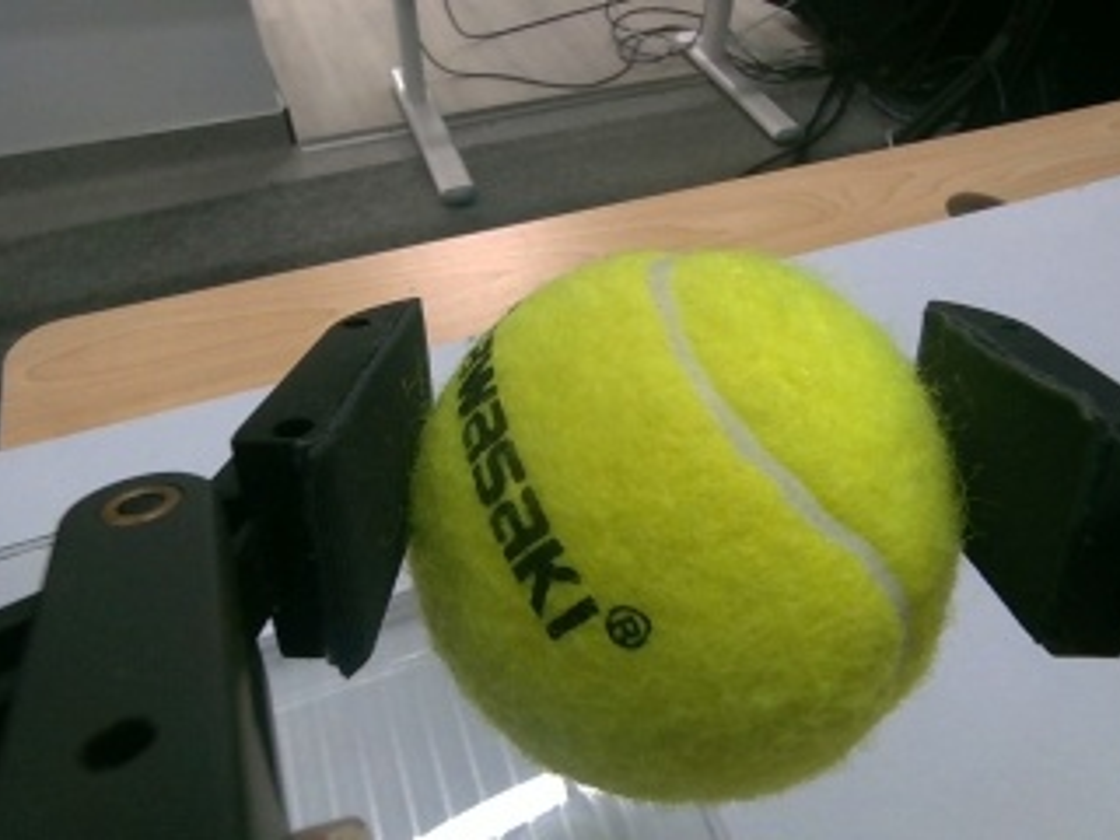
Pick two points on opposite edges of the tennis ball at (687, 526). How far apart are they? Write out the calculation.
Physical size ≈ 6.5 cm
Edge pixels: (414, 526), (957, 526)
Apparent size = 957 - 414 = 543 px
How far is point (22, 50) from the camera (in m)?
1.294
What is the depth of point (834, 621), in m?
0.078
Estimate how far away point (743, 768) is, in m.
0.083
